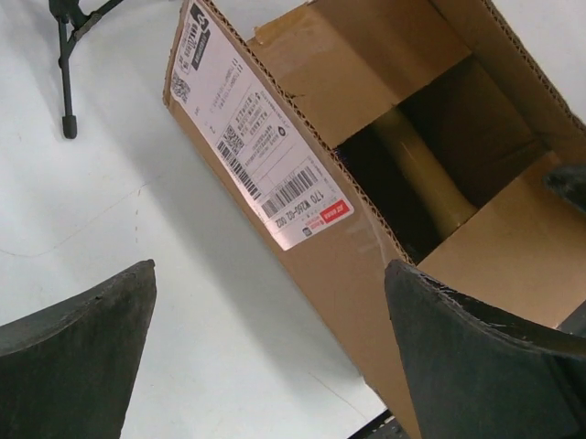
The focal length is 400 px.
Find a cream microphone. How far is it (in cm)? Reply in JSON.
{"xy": [450, 209], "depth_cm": 35.8}
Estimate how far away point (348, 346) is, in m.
0.255
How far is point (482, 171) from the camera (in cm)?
34.4
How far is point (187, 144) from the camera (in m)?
0.392
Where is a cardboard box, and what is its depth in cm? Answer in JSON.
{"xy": [275, 98], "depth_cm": 18.0}
